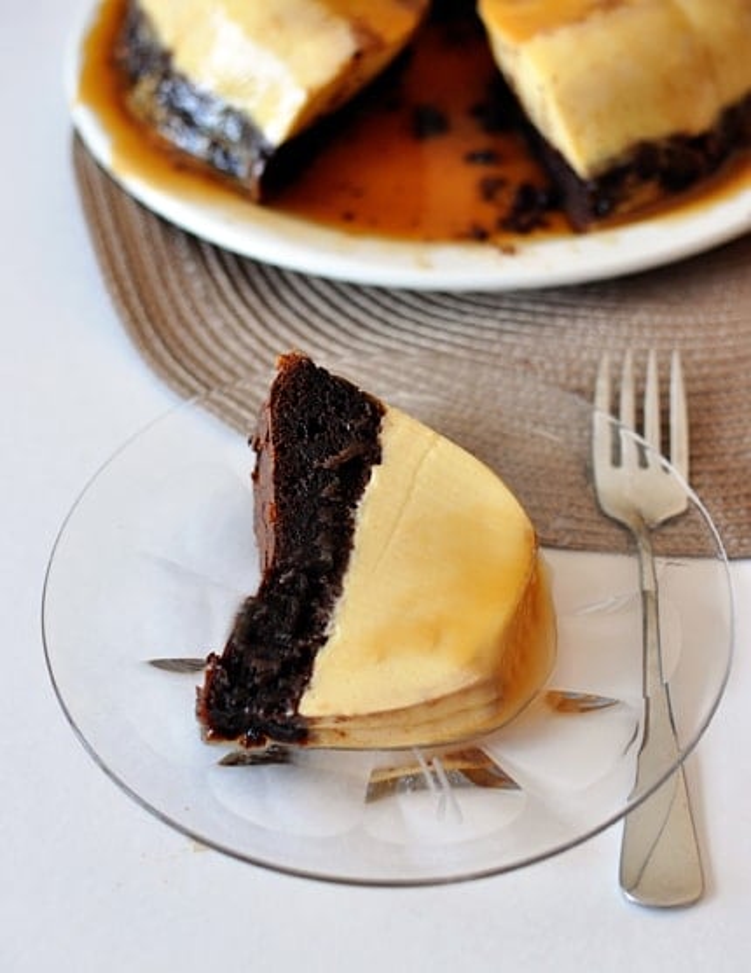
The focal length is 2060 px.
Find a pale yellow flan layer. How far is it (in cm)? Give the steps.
Pixel: (432, 605)
Edge pixels: (407, 745), (460, 451)
Apparent span = √((460 - 407)² + (745 - 451)²) = 299 px
Actual span ≈ 8.1 cm
Depth = focal length × actual span / apparent span = 2060 × 8.1 / 299 = 55.8 cm
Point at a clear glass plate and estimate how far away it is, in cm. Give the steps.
Pixel: (400, 800)
Edge pixels: (44, 622), (725, 675)
Apparent span = √((725 - 44)² + (675 - 622)²) = 683 px
Actual span ≈ 18.8 cm
Depth = focal length × actual span / apparent span = 2060 × 18.8 / 683 = 56.7 cm
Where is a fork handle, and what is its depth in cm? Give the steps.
Pixel: (666, 807)
Edge pixels: (645, 531), (662, 905)
Apparent span = √((662 - 645)² + (905 - 531)²) = 374 px
Actual span ≈ 9.9 cm
Depth = focal length × actual span / apparent span = 2060 × 9.9 / 374 = 54.5 cm
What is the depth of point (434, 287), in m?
0.720
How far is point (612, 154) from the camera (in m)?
0.753
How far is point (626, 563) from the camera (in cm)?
60.2
